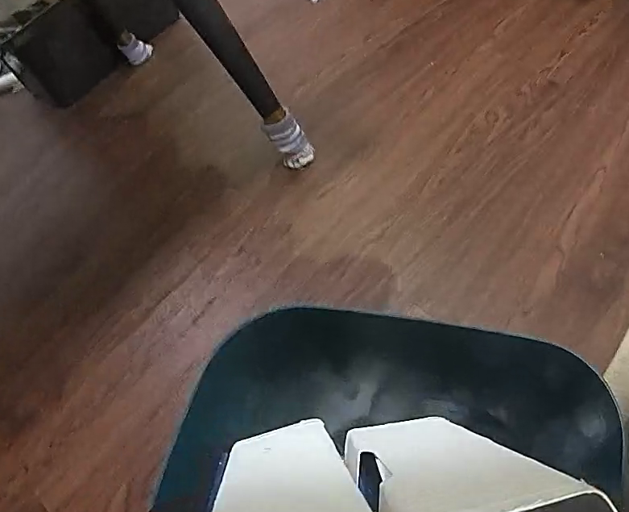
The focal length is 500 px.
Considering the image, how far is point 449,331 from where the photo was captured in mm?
241

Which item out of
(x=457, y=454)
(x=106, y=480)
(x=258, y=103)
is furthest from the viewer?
(x=258, y=103)

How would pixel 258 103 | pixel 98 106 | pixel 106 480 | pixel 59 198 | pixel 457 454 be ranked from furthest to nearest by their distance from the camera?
1. pixel 98 106
2. pixel 59 198
3. pixel 258 103
4. pixel 106 480
5. pixel 457 454

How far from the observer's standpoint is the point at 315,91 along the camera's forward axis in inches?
31.20

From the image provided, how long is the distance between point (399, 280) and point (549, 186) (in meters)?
0.25

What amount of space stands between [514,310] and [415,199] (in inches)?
7.65

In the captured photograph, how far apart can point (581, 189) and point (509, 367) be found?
18.19 inches

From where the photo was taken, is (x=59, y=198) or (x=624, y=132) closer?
(x=624, y=132)

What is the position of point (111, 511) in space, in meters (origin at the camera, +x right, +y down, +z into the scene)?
(-0.239, 0.294, 0.488)

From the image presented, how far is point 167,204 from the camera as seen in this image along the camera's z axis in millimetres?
717

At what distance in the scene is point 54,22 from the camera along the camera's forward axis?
0.80 meters

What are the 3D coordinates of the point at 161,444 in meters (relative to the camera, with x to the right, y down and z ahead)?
(-0.177, 0.215, 0.523)

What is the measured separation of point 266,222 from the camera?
26.05 inches

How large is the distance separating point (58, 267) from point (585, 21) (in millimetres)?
1073

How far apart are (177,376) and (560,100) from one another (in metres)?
0.70

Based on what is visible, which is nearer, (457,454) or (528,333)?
(457,454)

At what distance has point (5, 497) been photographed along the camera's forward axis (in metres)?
0.52

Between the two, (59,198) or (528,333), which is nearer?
(528,333)

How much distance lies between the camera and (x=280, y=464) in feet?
0.36

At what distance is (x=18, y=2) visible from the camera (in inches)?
30.06

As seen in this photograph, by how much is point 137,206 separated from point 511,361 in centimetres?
62.9

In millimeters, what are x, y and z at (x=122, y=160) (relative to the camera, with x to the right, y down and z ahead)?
(-327, -174, 800)

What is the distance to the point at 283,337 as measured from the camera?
276 mm
